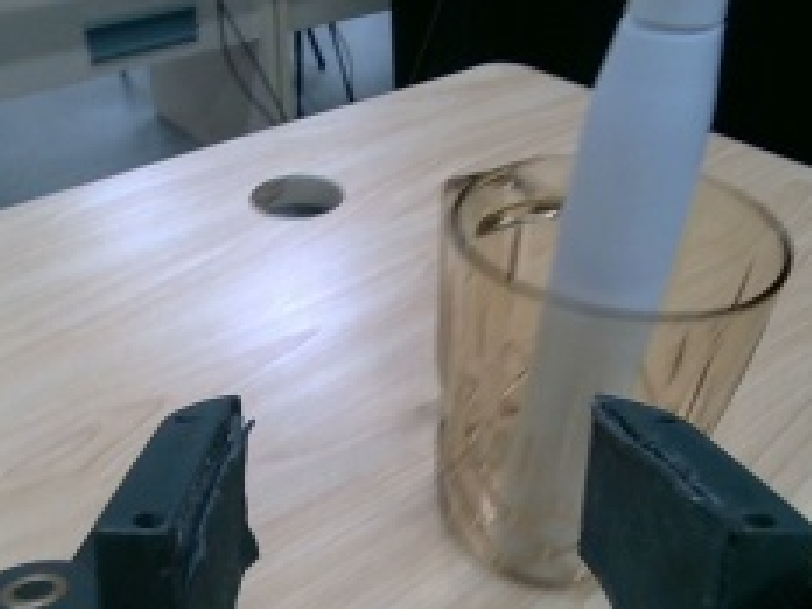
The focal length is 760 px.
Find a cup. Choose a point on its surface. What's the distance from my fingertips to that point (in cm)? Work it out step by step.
Where the fingertips would meet: pixel (405, 456), depth ≈ 11.2 cm
Cup: pixel (512, 470), depth ≈ 19.4 cm
Forward = object depth − fingertip depth = 19.4 − 11.2 = 8.2 cm
Right of the fingertips ≈ 3.5 cm
Down from the fingertips ≈ 0.9 cm
Distance = √(forward² + right² + down²) = √(8.2² + 3.5² + 0.9²) = 9.0 cm
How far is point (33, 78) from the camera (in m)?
1.213
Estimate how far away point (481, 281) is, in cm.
16.9
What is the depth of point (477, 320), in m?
0.175
